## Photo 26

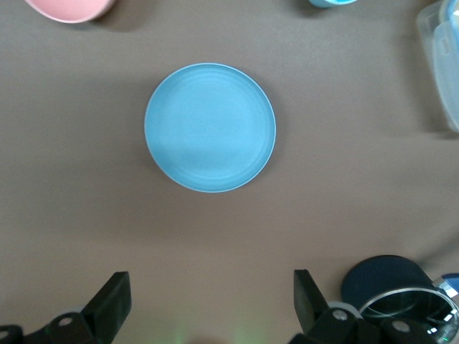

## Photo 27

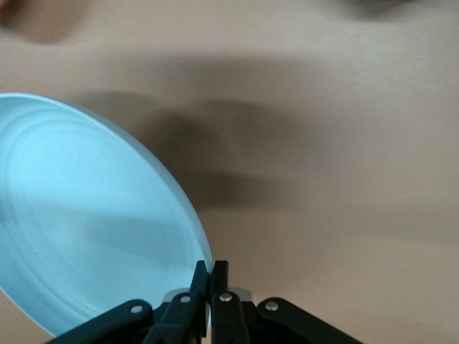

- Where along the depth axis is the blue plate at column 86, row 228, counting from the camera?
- Looking through the camera, the blue plate at column 86, row 228 is about 197 mm away.
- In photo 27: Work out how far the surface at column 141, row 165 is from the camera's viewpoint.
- Seen from the camera, the surface at column 141, row 165 lies at a depth of 159 mm.
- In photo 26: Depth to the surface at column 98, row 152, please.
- The camera is separated from the surface at column 98, row 152 by 468 mm.
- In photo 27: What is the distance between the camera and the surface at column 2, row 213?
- The camera is separated from the surface at column 2, row 213 by 199 mm.
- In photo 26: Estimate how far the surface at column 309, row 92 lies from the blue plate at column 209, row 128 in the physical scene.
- The 3D distance between the blue plate at column 209, row 128 and the surface at column 309, row 92 comes to 160 mm.
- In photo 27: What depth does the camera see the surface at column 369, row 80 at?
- The distance from the camera to the surface at column 369, row 80 is 207 mm.
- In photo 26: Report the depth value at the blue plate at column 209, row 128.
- The blue plate at column 209, row 128 lies at roughly 440 mm from the camera.
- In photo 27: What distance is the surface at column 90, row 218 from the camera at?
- The range from the camera to the surface at column 90, row 218 is 192 mm.
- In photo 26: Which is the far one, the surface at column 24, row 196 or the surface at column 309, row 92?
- Given the surface at column 24, row 196 and the surface at column 309, row 92, the farther one from the lens is the surface at column 24, row 196.
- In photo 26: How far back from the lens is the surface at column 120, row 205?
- The surface at column 120, row 205 appears at a camera distance of 500 mm.
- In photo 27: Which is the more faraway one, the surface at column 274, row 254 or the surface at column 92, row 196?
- From the camera's viewpoint, the farther of the surface at column 274, row 254 and the surface at column 92, row 196 is the surface at column 274, row 254.
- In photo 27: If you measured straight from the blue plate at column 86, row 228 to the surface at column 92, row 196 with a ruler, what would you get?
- Between the blue plate at column 86, row 228 and the surface at column 92, row 196, the distance is 31 mm.
